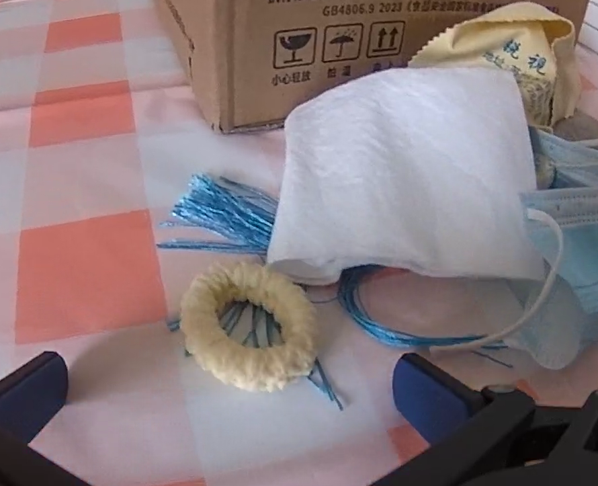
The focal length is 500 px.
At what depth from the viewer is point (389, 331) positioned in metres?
0.168

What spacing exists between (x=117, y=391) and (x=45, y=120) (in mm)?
160

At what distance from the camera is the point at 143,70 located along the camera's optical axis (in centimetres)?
27.5

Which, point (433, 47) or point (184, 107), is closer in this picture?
point (433, 47)

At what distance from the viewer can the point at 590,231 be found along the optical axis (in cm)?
16.7

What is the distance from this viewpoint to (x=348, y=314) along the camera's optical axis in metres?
0.174

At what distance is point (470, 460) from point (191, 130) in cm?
20.4

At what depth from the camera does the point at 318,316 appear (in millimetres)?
172

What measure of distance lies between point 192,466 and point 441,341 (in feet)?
0.301

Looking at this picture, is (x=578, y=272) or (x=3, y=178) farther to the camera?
(x=3, y=178)

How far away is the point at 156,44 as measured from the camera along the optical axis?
29.9 centimetres

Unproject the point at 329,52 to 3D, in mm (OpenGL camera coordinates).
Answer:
(16, 88, -221)

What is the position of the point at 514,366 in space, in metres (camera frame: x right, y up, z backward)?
(0.078, -0.043, -0.163)

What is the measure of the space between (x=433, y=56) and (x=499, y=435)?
0.180m

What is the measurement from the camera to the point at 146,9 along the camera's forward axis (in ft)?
1.122

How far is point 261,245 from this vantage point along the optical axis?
0.626ft

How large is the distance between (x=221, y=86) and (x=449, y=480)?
189mm

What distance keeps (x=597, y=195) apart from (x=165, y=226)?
0.172 metres

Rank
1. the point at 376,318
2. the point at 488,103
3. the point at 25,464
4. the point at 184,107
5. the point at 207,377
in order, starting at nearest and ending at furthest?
the point at 25,464
the point at 207,377
the point at 376,318
the point at 488,103
the point at 184,107

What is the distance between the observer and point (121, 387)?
0.477 ft

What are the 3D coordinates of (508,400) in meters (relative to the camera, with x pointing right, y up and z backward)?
(0.043, -0.031, -0.091)

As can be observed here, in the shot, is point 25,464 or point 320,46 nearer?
point 25,464

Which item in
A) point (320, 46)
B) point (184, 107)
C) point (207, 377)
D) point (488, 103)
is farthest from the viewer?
point (184, 107)
